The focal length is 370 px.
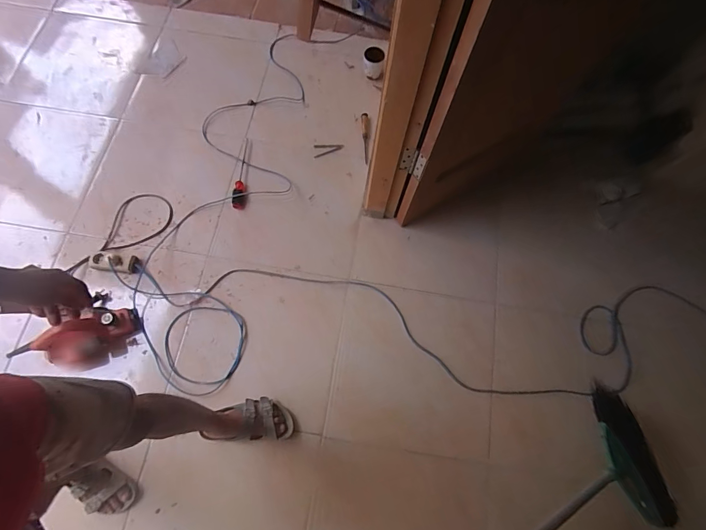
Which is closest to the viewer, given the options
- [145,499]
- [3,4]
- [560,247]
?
[145,499]

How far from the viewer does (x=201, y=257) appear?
122.8 cm

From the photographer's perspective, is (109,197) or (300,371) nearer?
(300,371)

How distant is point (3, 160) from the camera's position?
1349 millimetres

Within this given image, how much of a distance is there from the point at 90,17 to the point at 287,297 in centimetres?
137.3

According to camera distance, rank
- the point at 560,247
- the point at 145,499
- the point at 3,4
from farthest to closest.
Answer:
the point at 3,4, the point at 560,247, the point at 145,499

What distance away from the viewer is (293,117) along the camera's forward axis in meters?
1.40

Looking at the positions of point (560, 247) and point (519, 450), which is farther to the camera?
point (560, 247)

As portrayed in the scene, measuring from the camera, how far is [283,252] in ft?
4.09

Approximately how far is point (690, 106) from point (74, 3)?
7.396 ft

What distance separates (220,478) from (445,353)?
2.435 ft

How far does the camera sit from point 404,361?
3.801 feet

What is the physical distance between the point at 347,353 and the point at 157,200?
82.9 cm

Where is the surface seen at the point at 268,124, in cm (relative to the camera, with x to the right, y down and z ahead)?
(-31.9, -53.2, 140.4)

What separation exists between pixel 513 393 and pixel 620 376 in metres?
0.33

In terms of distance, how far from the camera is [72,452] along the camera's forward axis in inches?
21.94

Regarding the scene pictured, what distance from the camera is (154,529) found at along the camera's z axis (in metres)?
0.98

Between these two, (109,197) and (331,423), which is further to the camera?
(109,197)

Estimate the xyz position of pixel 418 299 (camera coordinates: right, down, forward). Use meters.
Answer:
(0.212, 0.112, 1.206)

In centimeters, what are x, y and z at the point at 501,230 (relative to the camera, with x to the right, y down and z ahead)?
(49.3, -11.4, 123.3)

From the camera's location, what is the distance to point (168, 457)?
1042 millimetres

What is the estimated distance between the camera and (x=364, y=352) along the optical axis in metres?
1.17

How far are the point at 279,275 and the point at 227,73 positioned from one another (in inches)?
34.07
